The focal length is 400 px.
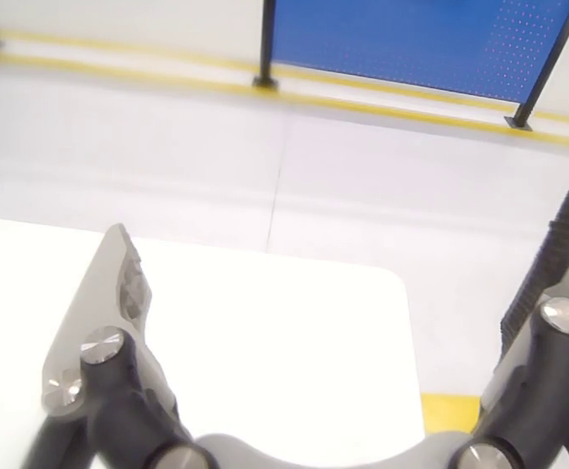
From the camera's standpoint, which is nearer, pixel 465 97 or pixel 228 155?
pixel 228 155

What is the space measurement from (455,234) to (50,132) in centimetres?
162.1

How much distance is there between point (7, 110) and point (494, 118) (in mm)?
2311

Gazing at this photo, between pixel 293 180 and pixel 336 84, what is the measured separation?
81.2 cm

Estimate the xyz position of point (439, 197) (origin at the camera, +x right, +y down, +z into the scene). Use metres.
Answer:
(0.616, -0.144, 1.556)

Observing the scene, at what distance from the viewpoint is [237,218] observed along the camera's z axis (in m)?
1.420

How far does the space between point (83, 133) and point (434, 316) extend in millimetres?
1496

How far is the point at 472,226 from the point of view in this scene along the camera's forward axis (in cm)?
145.6

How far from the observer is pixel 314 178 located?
5.210 ft

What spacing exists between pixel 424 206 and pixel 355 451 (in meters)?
1.289

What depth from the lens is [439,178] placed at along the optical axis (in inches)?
64.49

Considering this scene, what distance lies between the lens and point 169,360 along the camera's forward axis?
0.399 meters

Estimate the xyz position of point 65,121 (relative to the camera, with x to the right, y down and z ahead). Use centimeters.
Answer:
(-89.9, -46.1, 174.2)

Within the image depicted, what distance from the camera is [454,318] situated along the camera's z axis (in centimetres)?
117.9

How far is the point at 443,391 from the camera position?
1039 mm

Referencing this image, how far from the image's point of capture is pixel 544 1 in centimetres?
167.1

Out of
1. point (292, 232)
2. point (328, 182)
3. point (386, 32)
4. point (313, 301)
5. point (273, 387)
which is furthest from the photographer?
point (386, 32)

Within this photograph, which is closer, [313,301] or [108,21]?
[313,301]

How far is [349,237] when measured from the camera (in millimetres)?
1379

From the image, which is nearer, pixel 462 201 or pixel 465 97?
pixel 462 201

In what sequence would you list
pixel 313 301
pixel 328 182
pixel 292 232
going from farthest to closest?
pixel 328 182 → pixel 292 232 → pixel 313 301

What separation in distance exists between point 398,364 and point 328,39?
1901mm

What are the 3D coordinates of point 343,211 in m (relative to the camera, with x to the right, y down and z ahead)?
(0.208, -0.080, 1.471)
